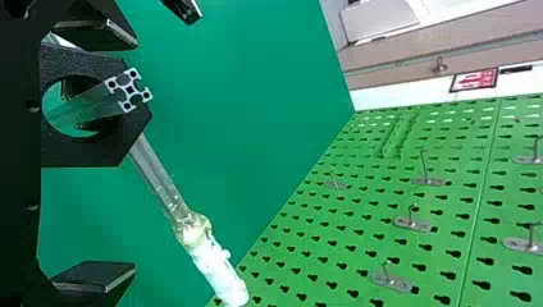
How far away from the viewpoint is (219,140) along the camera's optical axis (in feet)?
2.346

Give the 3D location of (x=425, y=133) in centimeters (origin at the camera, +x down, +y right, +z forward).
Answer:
(-7.1, 48.6, 87.3)

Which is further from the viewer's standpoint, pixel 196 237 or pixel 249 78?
pixel 249 78

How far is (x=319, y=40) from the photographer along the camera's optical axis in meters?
1.009

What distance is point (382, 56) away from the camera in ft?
6.042

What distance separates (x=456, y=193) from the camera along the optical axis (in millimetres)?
643

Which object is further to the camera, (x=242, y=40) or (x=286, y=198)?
(x=286, y=198)

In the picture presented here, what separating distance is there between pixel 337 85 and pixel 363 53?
1191 millimetres

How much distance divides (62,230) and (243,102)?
495 mm

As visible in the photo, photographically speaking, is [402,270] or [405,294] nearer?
[405,294]

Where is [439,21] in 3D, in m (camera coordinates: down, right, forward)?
(-0.989, 1.222, 2.001)

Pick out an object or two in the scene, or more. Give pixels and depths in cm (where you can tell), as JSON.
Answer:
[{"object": "nut", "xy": [89, 152]}, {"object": "stand", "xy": [156, 178], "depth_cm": 28.7}]

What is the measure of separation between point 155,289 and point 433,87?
140.5 cm

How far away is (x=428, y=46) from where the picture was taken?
5.348 ft

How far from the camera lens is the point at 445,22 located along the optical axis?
186.3cm

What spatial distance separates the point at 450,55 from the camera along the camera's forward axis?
56.22 inches

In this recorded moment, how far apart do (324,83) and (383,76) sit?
0.790 meters

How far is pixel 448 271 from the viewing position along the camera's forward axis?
51.0 cm
